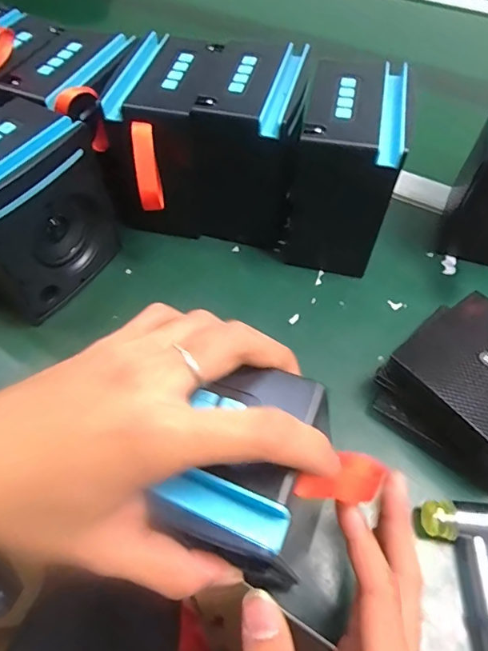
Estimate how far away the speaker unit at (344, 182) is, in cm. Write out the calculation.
Opposite edges: (369, 63), (329, 272)
Real span ≈ 19.2 cm
Span in pixels = √((369 - 329)² + (272 - 63)²) = 213 px
Focal length ≈ 460 px
Distance from the camera = focal length × real span / span in pixels = 460 × 19.2 / 213 = 41.5 cm
